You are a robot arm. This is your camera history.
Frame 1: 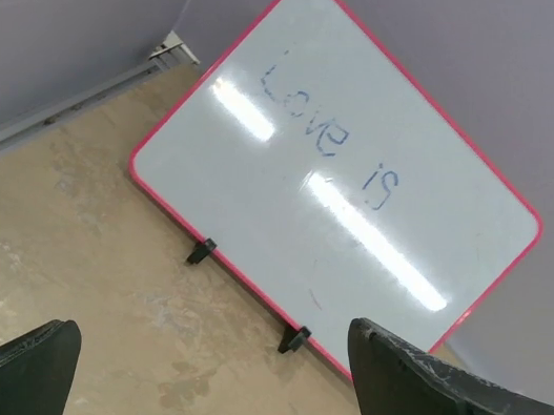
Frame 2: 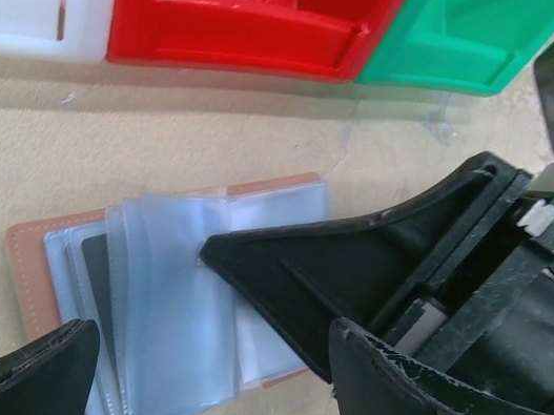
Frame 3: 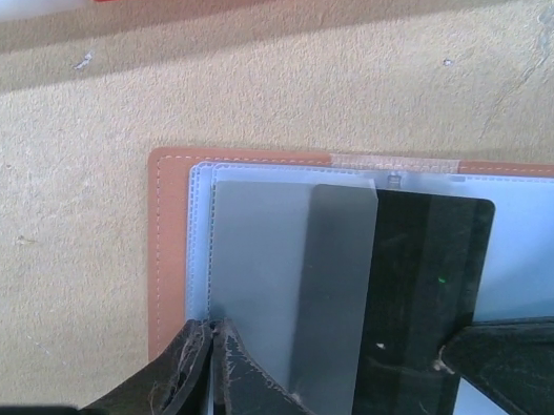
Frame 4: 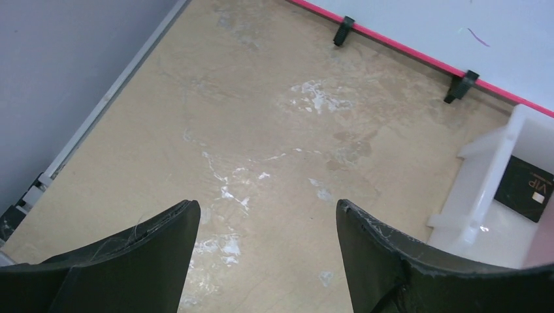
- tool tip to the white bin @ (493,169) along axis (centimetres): 7.8
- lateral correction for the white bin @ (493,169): right
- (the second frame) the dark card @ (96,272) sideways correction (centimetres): 4.8 to the left
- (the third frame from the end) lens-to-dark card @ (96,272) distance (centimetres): 18.3
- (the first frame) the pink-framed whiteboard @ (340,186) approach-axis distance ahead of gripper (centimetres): 31.8
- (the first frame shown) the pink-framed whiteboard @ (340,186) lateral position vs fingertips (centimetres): 12.7 to the right
